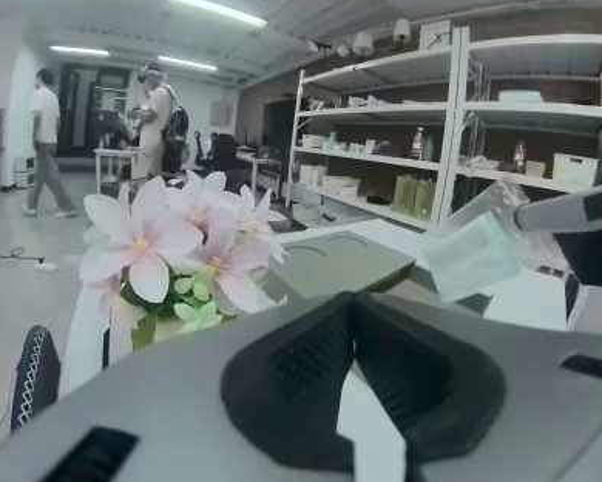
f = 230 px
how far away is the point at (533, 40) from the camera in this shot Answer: 57.9 centimetres from the camera.
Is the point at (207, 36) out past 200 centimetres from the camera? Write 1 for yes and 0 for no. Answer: 1
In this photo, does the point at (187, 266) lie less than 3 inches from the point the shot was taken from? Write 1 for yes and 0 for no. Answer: 0
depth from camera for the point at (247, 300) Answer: About 15.6 centimetres.
